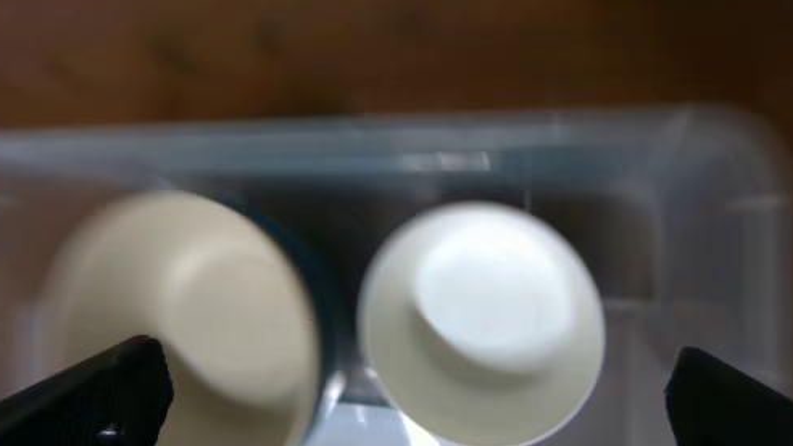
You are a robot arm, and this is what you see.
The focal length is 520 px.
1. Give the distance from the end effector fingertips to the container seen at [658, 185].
25.2 centimeters
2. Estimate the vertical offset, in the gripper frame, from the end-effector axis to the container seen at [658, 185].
down 4.8 centimeters
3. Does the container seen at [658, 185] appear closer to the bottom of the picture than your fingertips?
no
